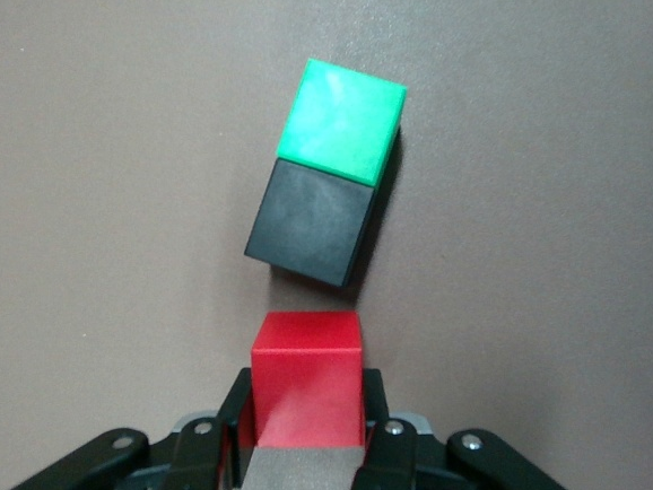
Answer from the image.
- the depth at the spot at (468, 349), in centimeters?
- 17.4 centimeters.
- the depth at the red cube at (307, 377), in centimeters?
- 13.7 centimeters.
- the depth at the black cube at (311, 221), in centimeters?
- 15.3 centimeters.
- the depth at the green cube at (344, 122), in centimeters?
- 15.3 centimeters.
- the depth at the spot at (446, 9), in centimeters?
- 18.2 centimeters.
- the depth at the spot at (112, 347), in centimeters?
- 19.4 centimeters.
